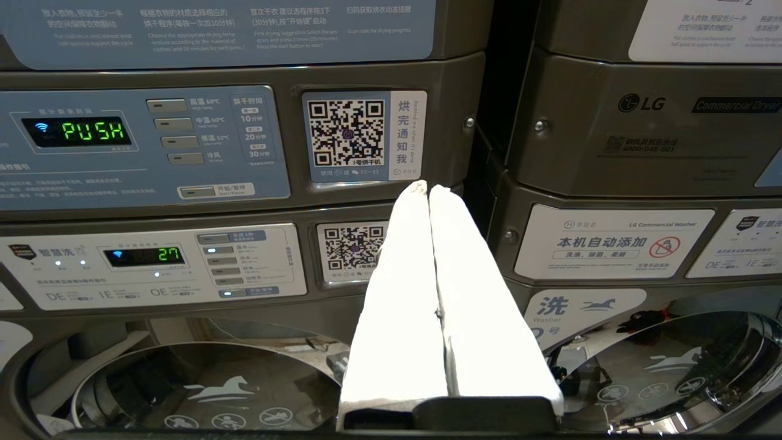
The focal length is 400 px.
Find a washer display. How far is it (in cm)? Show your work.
Position in the image: (143, 255)
Endpoints: (107, 259), (182, 255)
Apparent span = √((182 − 107)² + (259 − 255)²) = 75 px
Real span ≈ 7.5 cm
Depth = focal length × real span / apparent span = 400 × 7.5 / 75 = 40.0 cm
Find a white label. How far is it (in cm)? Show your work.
Position in the image: (613, 242)
Endpoints: (522, 241), (693, 246)
Apparent span = √((693 − 522)² + (246 − 241)²) = 171 px
Real span ≈ 19.5 cm
Depth = focal length × real span / apparent span = 400 × 19.5 / 171 = 45.6 cm
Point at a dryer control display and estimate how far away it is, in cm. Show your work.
Position in the image: (76, 132)
Endpoints: (28, 133), (127, 131)
Apparent span = √((127 − 28)² + (133 − 131)²) = 99 px
Real span ≈ 7.5 cm
Depth = focal length × real span / apparent span = 400 × 7.5 / 99 = 30.3 cm
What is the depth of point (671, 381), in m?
0.693
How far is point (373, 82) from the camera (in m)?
0.311
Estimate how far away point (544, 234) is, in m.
0.435
